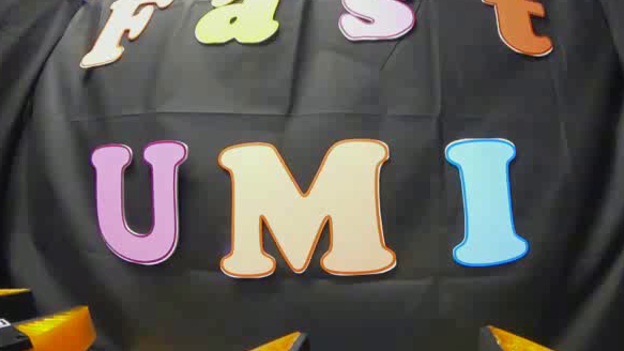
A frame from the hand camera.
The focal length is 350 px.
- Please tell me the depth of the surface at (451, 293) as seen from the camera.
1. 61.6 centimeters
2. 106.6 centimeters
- 1. 61.6 centimeters
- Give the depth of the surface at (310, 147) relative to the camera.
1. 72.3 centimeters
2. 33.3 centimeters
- 1. 72.3 centimeters
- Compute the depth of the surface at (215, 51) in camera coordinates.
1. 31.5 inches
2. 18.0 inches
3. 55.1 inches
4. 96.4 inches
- 1. 31.5 inches
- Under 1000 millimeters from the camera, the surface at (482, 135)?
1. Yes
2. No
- 1. Yes
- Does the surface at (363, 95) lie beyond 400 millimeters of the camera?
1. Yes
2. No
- 1. Yes
